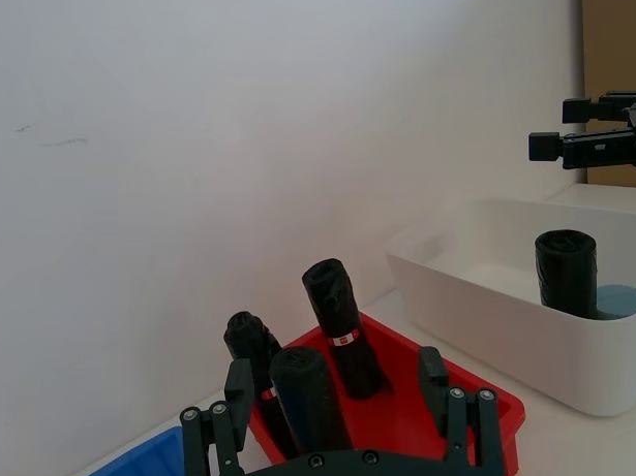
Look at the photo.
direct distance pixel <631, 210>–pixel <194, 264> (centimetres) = 70.7
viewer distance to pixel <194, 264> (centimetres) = 49.4
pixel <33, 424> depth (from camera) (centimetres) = 43.5
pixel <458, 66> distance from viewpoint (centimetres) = 63.9
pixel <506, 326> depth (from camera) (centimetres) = 38.6
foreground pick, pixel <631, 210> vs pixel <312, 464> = pixel <312, 464>
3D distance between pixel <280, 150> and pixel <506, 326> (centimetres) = 33.0
